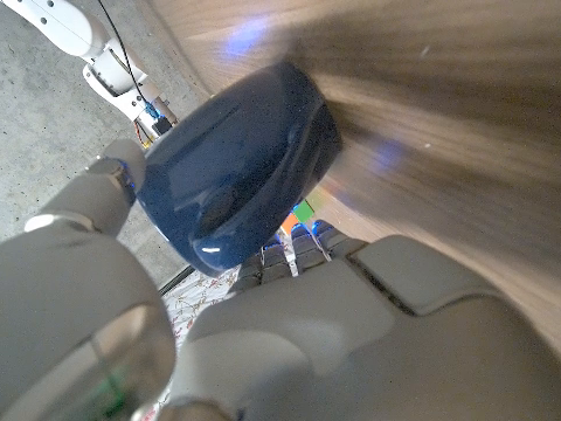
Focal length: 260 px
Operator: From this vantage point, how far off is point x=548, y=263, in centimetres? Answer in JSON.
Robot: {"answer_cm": 9.0}
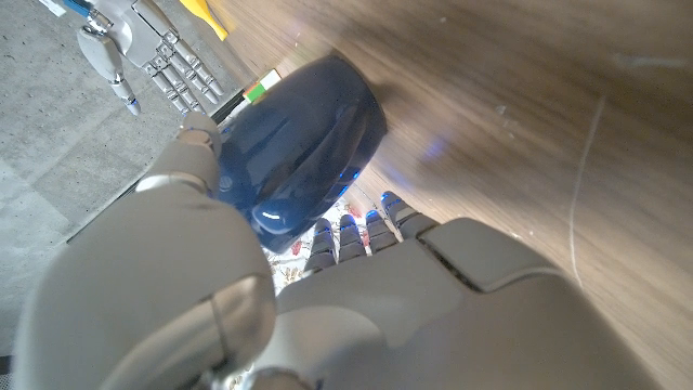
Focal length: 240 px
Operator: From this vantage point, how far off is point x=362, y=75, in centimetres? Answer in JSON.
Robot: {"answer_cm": 14.1}
